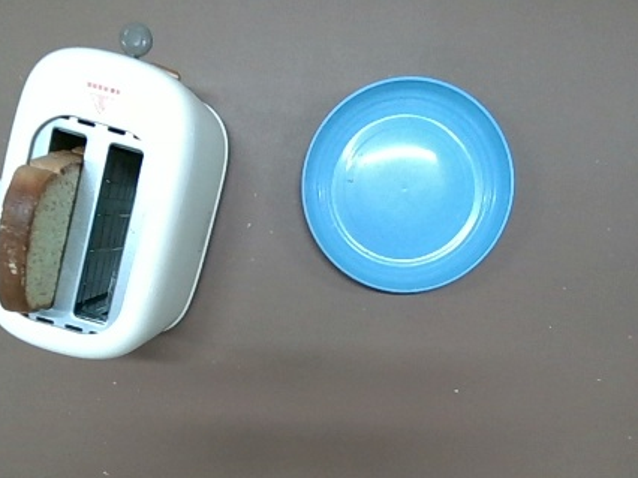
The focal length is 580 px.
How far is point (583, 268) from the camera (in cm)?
57.6
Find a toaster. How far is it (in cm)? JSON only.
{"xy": [153, 146], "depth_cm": 40.6}
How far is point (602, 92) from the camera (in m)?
0.549
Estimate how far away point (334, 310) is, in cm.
58.6
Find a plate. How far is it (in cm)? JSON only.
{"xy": [409, 168], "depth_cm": 55.5}
